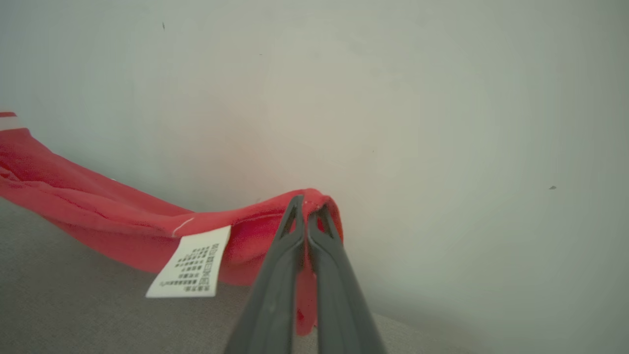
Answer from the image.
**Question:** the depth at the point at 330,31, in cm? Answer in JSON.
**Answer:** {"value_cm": 29.2}

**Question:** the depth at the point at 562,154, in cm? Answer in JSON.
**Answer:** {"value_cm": 26.6}

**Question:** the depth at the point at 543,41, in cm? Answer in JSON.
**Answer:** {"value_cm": 22.8}

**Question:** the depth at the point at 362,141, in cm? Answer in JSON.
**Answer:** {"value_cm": 34.1}

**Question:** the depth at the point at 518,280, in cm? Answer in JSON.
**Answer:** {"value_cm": 35.0}

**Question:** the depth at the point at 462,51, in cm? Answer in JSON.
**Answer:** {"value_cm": 25.8}

